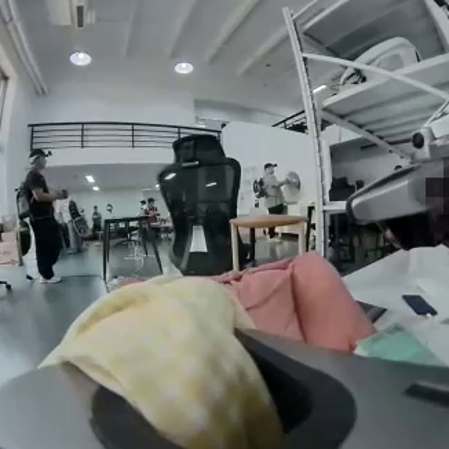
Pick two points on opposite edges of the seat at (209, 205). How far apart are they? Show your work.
Physical size ~ 42.5 cm
Edges: (167, 205), (236, 205)
Apparent size = 236 - 167 = 69 px
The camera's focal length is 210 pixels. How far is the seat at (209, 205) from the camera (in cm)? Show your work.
Depth = focal length * physical size / apparent size = 210 * 42.5 / 69 = 129.3 cm
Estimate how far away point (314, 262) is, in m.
0.63
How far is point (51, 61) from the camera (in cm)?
402.5
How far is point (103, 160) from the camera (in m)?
5.52
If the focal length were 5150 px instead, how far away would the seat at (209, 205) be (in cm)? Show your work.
Depth = focal length * physical size / apparent size = 5150 * 42.5 / 69 = 3172.1 cm
